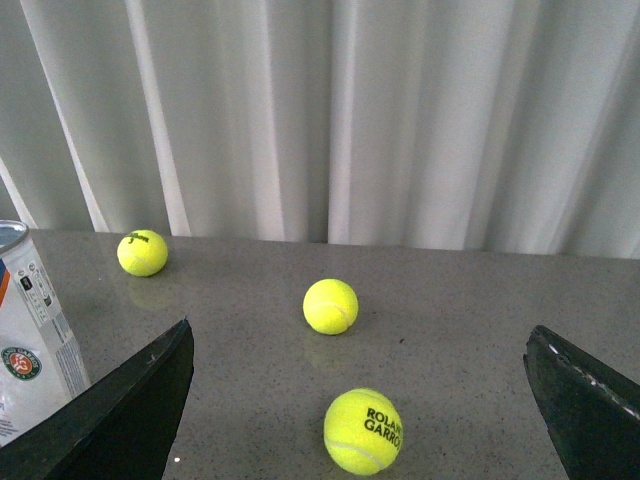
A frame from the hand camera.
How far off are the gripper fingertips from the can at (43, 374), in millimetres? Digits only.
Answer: 291
